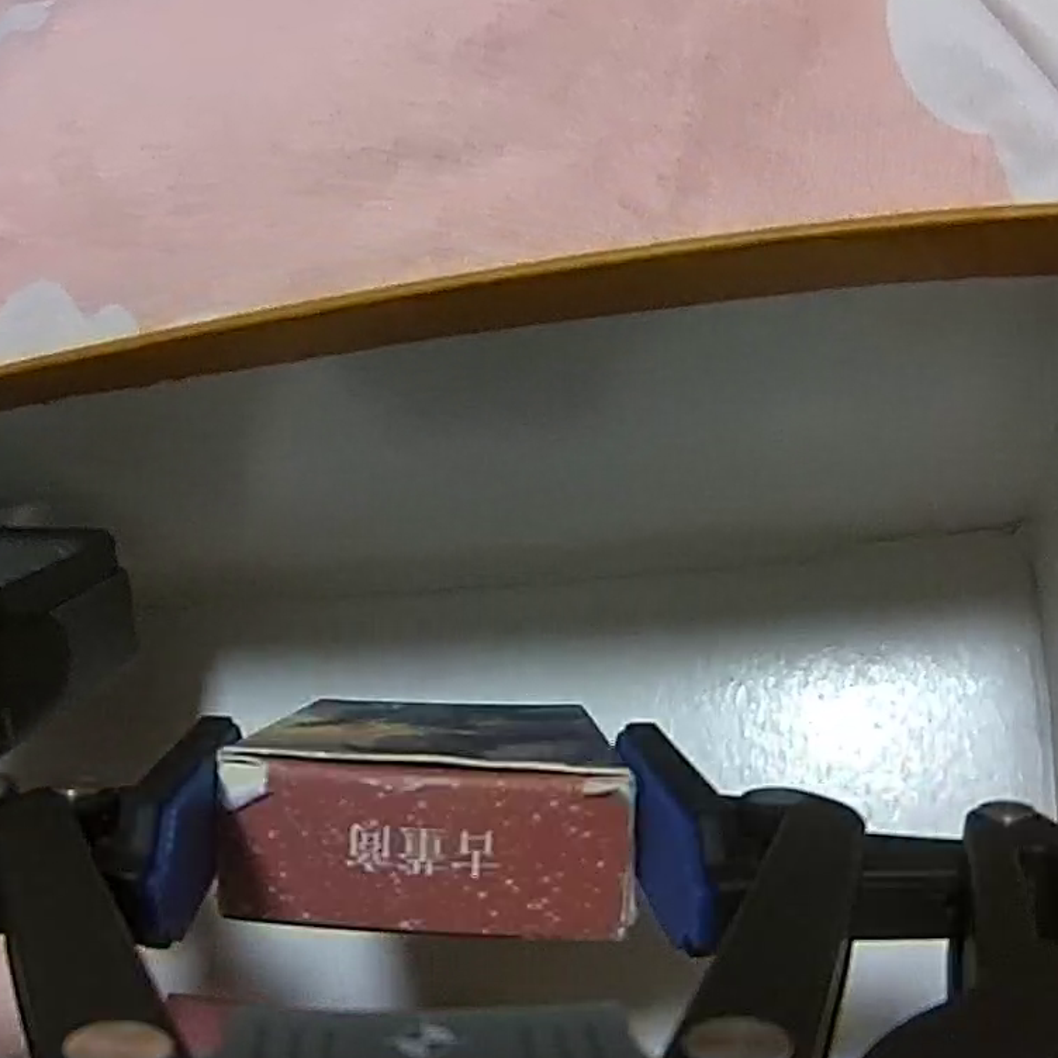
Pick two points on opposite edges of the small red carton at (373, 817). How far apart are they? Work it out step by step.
Physical size ≈ 4.6 cm
Opposite edges: (221, 815), (632, 823)
Apparent size = √((632 − 221)² + (823 − 815)²) = 411 px
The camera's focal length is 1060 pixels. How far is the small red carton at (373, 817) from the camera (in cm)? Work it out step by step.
Distance from the camera = focal length × physical size ÷ apparent size = 1060 × 4.6 ÷ 411 = 11.9 cm
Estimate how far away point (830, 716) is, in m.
0.20
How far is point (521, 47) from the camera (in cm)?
26.0
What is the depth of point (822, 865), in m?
0.08
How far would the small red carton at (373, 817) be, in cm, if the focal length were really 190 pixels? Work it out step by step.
Distance from the camera = focal length × physical size ÷ apparent size = 190 × 4.6 ÷ 411 = 2.1 cm
